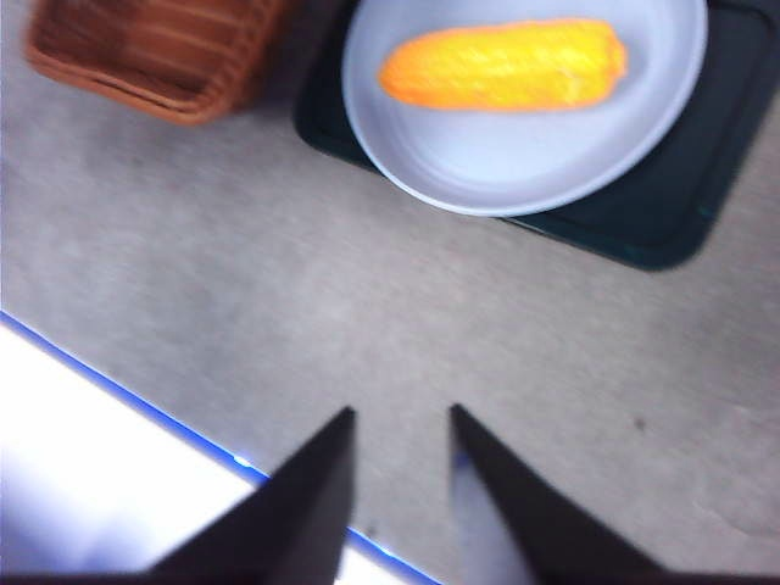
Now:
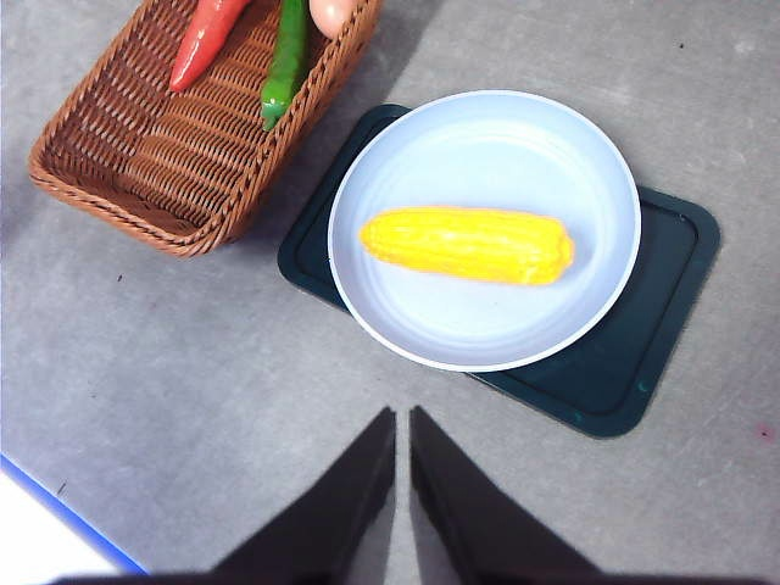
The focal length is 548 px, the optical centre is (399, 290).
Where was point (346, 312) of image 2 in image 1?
[373, 170]
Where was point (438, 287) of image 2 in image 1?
[468, 129]
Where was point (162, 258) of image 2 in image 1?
[175, 134]
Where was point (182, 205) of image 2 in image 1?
[187, 73]
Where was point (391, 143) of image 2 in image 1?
out of view
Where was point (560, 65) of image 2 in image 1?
out of view
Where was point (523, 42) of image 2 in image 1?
out of view
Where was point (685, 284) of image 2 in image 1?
[752, 91]
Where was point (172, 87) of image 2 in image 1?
out of view
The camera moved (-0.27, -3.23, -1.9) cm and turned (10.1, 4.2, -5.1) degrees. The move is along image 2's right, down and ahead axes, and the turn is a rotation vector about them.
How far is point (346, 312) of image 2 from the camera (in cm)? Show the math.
Same point in image 1: (373, 170)
Lens distortion: small
Without the rotation = (373, 170) rotated by (-10.1, -4.2, 5.1) degrees = (340, 264)
Disparity in y = 264 - 312 = -48 px
Pixels from centre = 264 - 290 = -26 px
Depth = (focal length * move down - pixels from centre * move ahead) / disparity = (548 * (-3.23) - (-26) * (-1.9)) / (-48) = (-1770.04 - 49.4) / (-48) = -1819.44 / (-48) = 37.9 cm
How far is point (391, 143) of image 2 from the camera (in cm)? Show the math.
Same point in image 1: out of view, so can't triangulate
Depth ~ 39.3 cm
